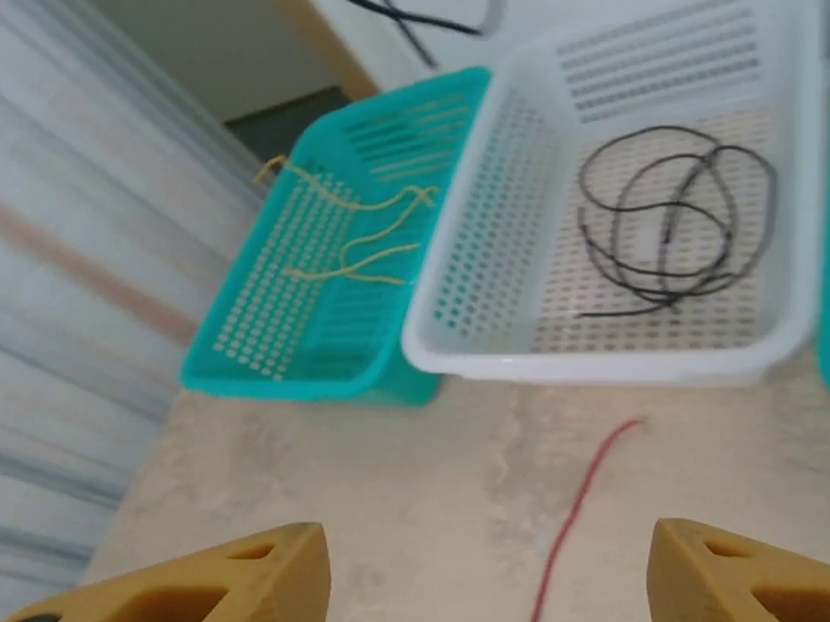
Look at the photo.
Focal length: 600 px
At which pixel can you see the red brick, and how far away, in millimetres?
I don't see a red brick.
